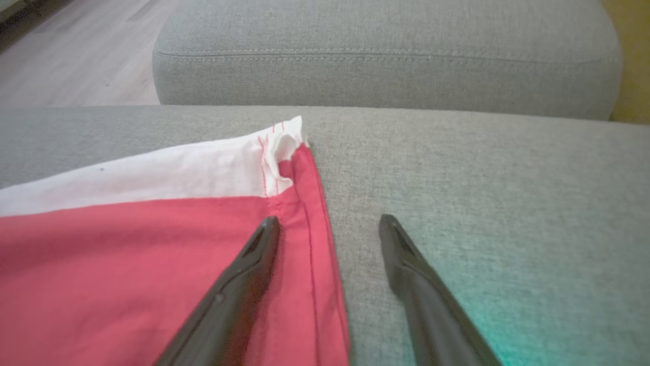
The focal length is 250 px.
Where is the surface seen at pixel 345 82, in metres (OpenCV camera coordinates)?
(0.021, -0.127, 0.262)

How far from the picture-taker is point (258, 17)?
0.27 metres

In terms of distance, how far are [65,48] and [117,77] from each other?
1.974 ft

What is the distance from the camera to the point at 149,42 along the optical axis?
1031 mm

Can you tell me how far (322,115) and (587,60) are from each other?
25.9cm

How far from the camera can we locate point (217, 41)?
0.904 feet

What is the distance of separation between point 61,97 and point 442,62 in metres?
1.34

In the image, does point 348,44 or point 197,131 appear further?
point 348,44

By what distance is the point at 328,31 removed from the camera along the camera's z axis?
0.823 ft

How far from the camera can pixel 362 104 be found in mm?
271

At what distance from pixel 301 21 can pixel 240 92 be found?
102mm

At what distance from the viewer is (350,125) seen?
0.17 meters

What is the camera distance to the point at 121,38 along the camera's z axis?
110.1cm

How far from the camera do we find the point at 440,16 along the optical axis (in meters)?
0.23

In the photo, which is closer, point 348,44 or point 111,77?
point 348,44

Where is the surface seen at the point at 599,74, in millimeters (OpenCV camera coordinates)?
(262, -123, 223)

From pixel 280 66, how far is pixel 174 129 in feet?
0.45

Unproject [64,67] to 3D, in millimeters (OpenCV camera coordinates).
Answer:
(-1150, -598, 1037)

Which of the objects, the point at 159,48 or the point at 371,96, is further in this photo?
the point at 159,48

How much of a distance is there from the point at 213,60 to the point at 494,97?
300 mm

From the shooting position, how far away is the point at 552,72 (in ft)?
0.73

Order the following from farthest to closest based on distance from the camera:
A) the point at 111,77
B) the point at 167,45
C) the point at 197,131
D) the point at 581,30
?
the point at 111,77
the point at 167,45
the point at 581,30
the point at 197,131

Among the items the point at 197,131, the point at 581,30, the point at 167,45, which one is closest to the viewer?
the point at 197,131
